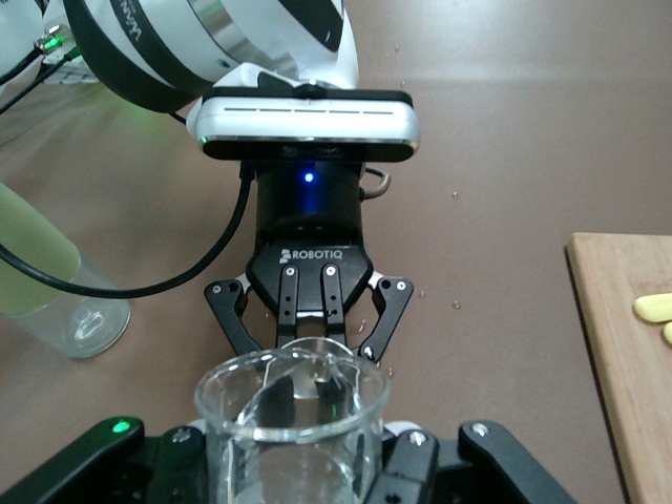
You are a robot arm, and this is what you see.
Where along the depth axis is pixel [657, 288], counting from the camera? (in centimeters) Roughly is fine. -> ~33 cm
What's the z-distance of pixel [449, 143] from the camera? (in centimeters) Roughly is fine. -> ~49 cm
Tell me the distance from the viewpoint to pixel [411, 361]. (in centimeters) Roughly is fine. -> ~34 cm
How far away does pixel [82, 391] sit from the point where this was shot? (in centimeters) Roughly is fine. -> ~35 cm
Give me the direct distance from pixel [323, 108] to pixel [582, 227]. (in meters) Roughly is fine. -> ~0.32 m
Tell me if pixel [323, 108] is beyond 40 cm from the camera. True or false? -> false
